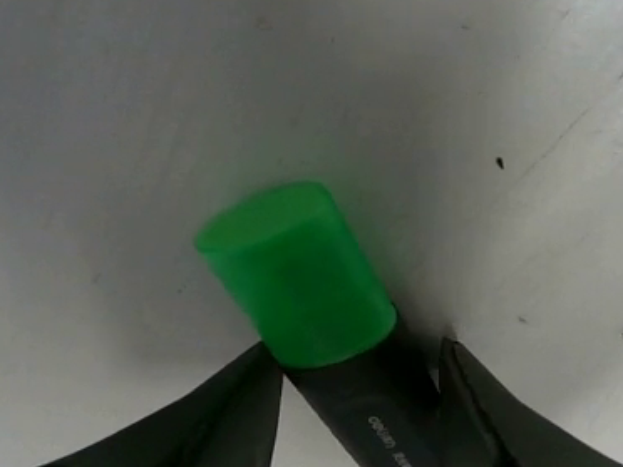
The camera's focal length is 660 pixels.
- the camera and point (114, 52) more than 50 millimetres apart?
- yes
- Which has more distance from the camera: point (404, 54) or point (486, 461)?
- point (404, 54)
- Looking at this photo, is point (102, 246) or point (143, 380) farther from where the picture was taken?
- point (143, 380)
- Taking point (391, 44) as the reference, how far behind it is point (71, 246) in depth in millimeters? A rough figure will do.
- about 32 millimetres
